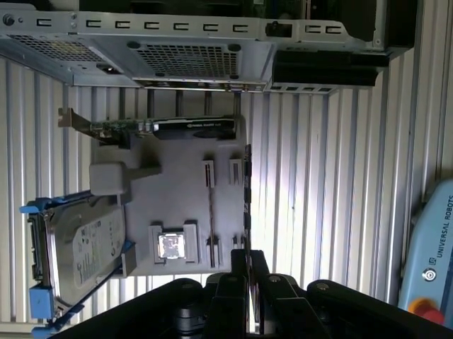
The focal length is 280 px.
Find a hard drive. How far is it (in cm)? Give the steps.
Position in the image: (79, 234)
Edge pixels: (72, 201), (81, 300)
Size in the image = √((81 − 72)² + (300 − 201)²) = 99 px
True size ≈ 9.9 cm
Depth = focal length × true size / size in the image = 280 × 9.9 / 99 = 28.0 cm
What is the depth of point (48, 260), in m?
0.241
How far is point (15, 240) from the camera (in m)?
0.393
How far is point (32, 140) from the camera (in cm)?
38.1
